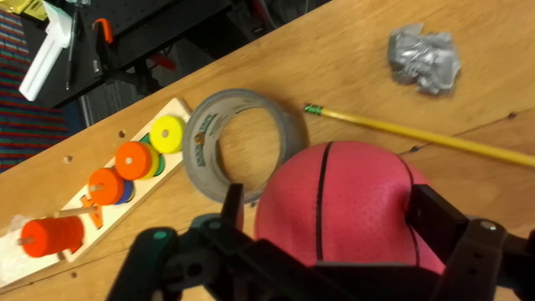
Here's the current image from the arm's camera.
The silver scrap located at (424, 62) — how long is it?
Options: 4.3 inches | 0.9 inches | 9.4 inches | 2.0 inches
2.0 inches

